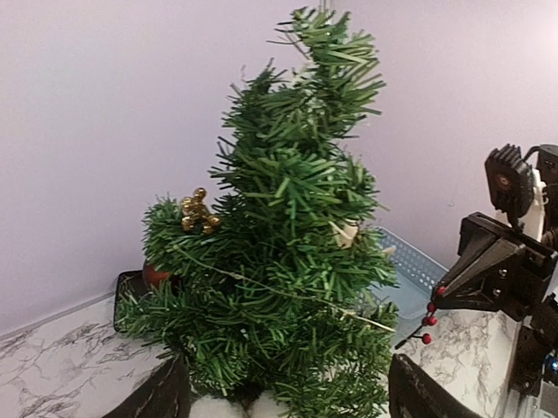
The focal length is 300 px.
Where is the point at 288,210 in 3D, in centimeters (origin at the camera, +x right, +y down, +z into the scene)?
(0.4, 0.1, 13.5)

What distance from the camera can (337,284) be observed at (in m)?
0.15

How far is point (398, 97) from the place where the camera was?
2.390ft

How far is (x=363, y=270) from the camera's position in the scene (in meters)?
0.15

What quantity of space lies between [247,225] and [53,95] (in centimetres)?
48.6

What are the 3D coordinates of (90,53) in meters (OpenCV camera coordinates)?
(-0.341, -0.282, 0.427)

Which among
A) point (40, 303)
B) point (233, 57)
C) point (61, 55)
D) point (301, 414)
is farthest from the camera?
point (233, 57)

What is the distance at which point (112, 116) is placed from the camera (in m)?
0.50

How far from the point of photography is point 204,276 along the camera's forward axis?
18.2 cm

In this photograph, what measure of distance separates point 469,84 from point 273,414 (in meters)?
0.76

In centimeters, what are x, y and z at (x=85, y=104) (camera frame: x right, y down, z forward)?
(-35.4, -19.2, 45.6)

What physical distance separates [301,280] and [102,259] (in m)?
0.58

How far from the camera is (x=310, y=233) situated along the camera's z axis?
14.5 cm

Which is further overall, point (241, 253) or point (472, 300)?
point (472, 300)

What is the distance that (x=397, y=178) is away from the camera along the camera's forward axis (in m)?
0.80

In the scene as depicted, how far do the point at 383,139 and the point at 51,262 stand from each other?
859 mm

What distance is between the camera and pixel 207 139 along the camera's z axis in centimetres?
67.9

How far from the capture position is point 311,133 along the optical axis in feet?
0.51

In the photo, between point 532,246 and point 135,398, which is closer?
point 135,398

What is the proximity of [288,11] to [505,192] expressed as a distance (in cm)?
74.7

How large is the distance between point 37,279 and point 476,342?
0.90 m

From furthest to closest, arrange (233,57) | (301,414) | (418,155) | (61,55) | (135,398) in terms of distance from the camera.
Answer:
(418,155), (233,57), (61,55), (301,414), (135,398)

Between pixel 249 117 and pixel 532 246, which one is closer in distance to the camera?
pixel 249 117
